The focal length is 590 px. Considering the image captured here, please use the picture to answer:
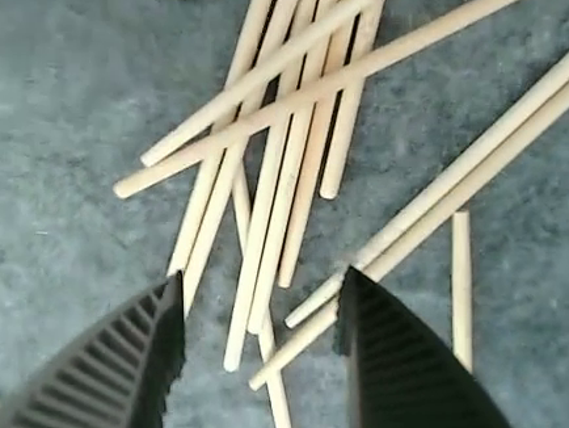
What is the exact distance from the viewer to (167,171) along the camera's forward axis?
0.632ft

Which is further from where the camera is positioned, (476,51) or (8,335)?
(8,335)

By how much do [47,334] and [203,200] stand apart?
0.09 metres

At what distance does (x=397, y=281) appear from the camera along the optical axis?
0.20 meters

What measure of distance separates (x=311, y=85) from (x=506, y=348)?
111mm

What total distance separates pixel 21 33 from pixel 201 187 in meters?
0.08

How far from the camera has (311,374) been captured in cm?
21.8

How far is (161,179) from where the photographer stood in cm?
19.5

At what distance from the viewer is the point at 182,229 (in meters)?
0.20

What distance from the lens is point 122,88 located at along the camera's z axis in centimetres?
18.6

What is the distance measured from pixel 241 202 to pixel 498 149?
0.08m

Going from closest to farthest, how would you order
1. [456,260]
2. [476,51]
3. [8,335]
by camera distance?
[476,51], [456,260], [8,335]

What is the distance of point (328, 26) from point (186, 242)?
8.2 cm

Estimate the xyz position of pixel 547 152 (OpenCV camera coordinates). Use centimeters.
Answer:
(7.9, -1.9, 18.6)

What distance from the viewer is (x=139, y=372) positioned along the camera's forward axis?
97 mm

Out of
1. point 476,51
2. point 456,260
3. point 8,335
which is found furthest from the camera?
point 8,335

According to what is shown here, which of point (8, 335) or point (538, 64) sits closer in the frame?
point (538, 64)

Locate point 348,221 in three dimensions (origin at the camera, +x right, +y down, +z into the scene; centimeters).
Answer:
(2.1, 0.2, 19.7)

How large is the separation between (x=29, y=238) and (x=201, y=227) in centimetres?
6.6

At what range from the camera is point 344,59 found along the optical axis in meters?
0.18

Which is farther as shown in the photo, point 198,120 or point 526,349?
point 526,349

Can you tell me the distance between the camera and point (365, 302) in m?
0.12

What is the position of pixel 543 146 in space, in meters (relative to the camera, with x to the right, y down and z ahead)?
(0.077, -0.020, 0.185)
